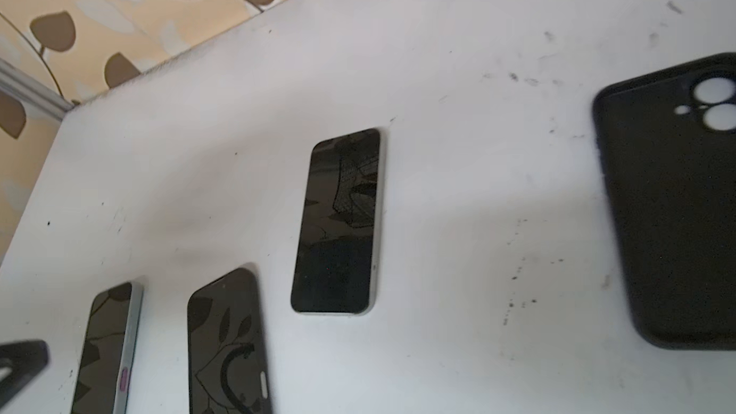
If the camera pans right, does the black phone case at <732, 275> leave the frame earlier or later than whatever is at the centre right now?
later
If we cropped this photo down to only its right half, would the black phone case at <732, 275> still be in it?
yes
